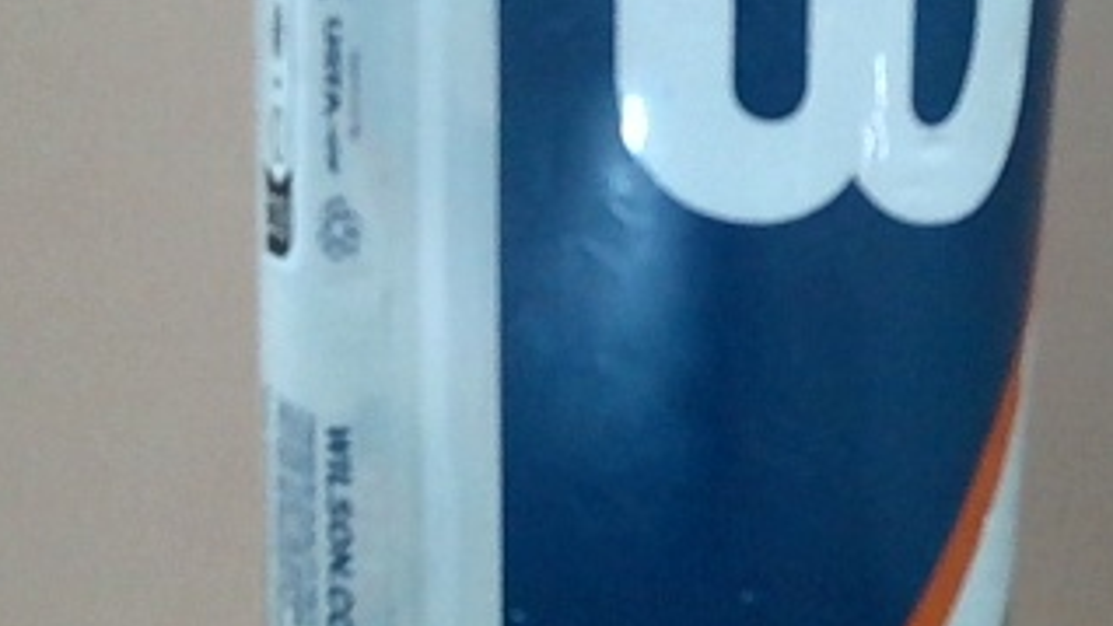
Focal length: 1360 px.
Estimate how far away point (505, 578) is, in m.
0.092
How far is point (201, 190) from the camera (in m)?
0.315
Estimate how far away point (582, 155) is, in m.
0.088
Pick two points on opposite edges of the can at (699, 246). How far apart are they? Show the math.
True size ≈ 5.8 cm
Endpoints: (260, 246), (1037, 246)
Apparent size = 1037 − 260 = 777 px
